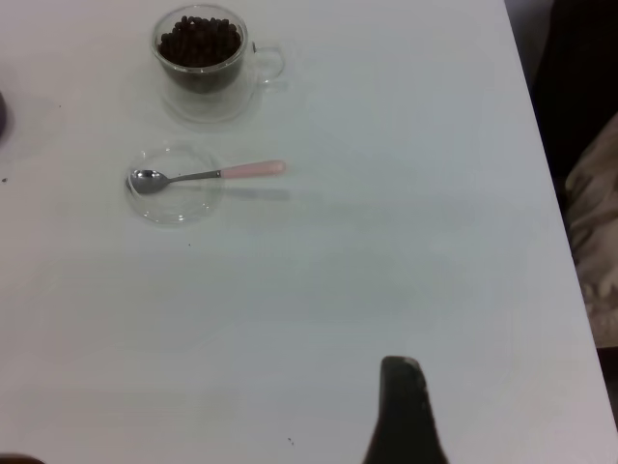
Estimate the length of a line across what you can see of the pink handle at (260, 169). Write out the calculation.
True size ≈ 6.1 cm
Edges: (221, 174), (285, 166)
Apparent size = sqrt((285 - 221)^2 + (174 - 166)^2) = 64 px
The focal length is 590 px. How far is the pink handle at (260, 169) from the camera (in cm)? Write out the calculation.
Distance from the camera = focal length * true size / apparent size = 590 * 6.1 / 64 = 56.2 cm
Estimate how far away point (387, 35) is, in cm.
64.7
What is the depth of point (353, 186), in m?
0.552
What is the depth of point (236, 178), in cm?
55.2
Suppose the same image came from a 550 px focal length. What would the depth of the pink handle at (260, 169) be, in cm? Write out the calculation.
Distance from the camera = focal length * true size / apparent size = 550 * 6.1 / 64 = 52.4 cm
